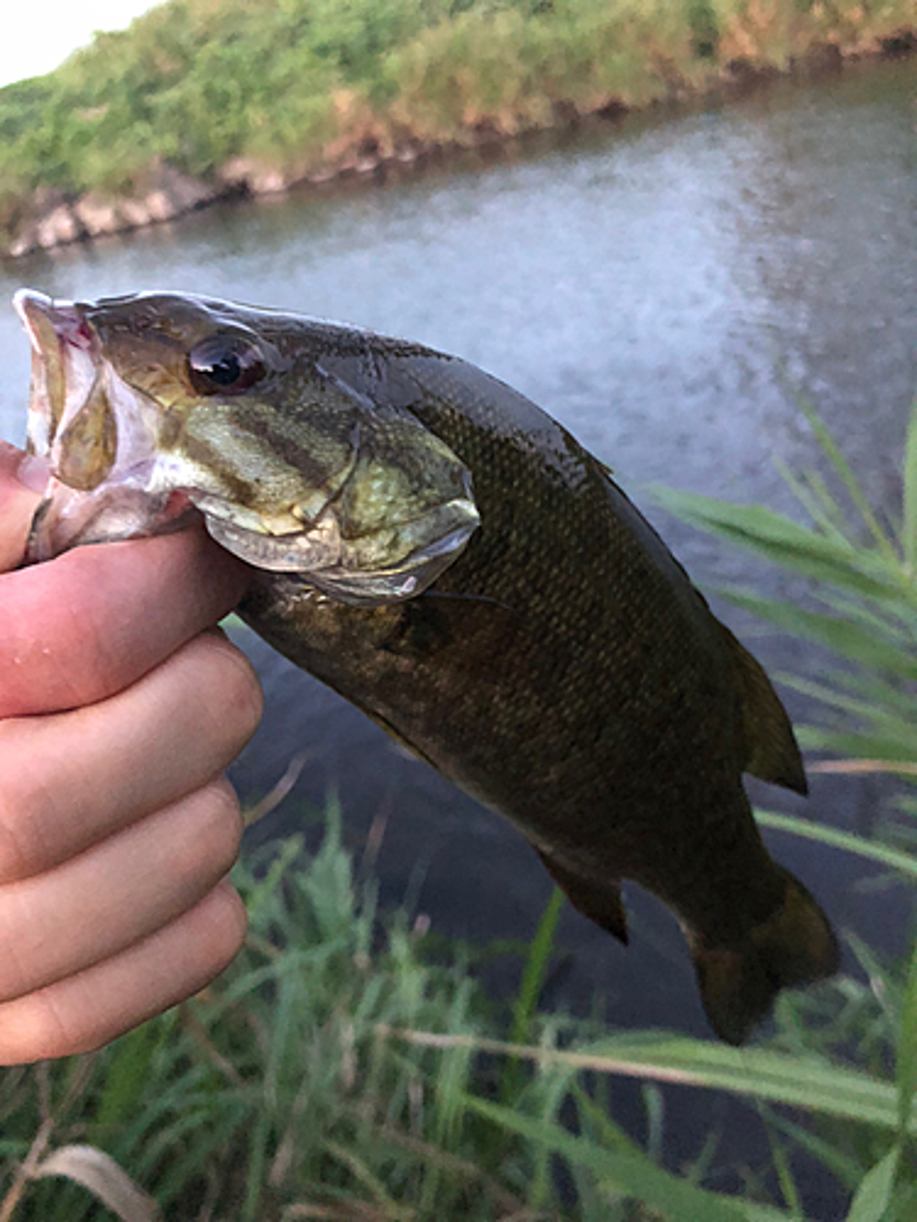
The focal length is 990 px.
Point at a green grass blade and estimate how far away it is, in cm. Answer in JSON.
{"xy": [712, 1074], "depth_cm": 40.9}
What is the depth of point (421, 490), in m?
0.372
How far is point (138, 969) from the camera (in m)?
0.359
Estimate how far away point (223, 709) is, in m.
0.365
